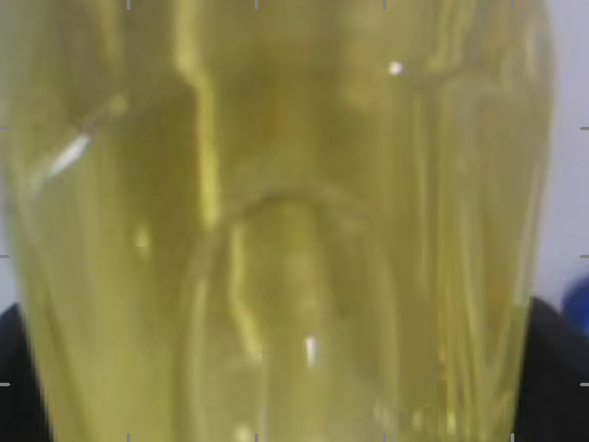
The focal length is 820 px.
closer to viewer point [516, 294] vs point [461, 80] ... point [461, 80]
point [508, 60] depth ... 5.3in
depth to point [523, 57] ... 5.4in
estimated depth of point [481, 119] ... 5.5in
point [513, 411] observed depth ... 4.5in
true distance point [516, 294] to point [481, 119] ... 1.6in
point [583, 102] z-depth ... 5.7in
